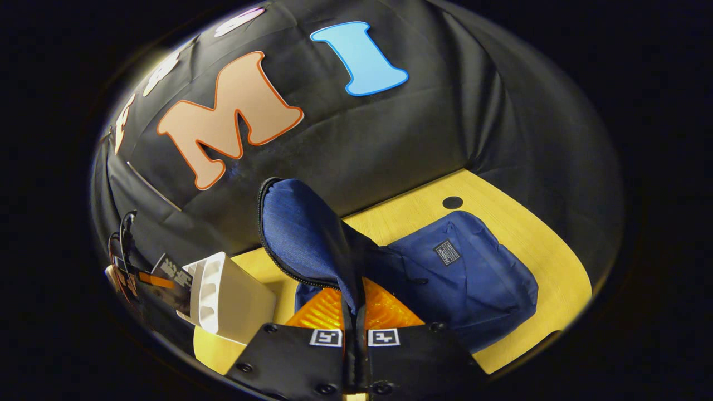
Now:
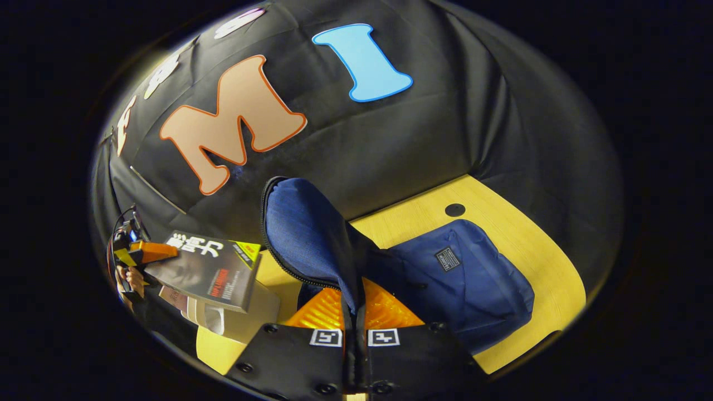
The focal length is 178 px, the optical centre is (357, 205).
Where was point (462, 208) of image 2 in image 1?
[460, 200]
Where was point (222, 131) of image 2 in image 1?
[219, 125]
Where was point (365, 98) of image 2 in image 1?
[361, 92]
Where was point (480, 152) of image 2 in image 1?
[476, 146]
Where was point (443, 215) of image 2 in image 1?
[441, 208]
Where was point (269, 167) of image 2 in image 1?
[265, 161]
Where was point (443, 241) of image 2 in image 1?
[441, 235]
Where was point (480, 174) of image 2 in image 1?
[476, 167]
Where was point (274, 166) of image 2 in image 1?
[270, 160]
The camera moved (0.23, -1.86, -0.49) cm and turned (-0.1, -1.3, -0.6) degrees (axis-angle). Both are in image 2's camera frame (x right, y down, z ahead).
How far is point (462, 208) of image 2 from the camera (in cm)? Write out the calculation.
Match in image 1: (460, 200)
Lens distortion: too large to triangulate
Depth ≈ 38.2 cm
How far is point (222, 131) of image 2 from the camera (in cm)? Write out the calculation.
Match in image 1: (219, 125)
Lens distortion: too large to triangulate
Depth ≈ 28.5 cm
